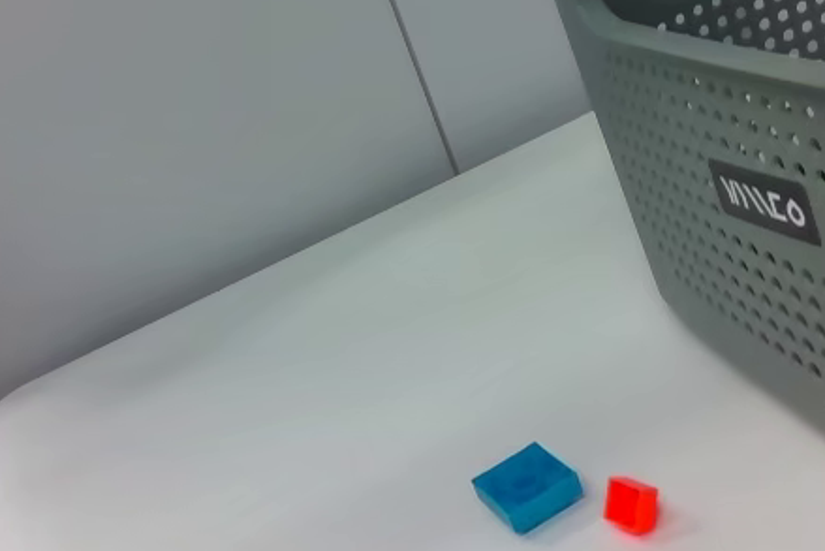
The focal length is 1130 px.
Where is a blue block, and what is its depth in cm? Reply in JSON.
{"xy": [525, 488], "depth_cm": 45.1}
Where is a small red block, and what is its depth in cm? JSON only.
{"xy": [630, 510], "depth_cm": 41.8}
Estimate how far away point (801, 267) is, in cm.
37.8
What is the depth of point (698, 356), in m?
0.506
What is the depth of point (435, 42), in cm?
83.3
